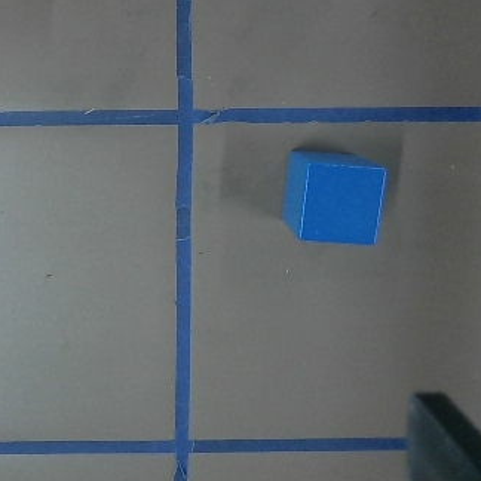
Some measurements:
For the blue block near [333, 189], the width is 6.2 centimeters.
The distance between the lens and the blue block near [333, 189] is 42.1 centimeters.
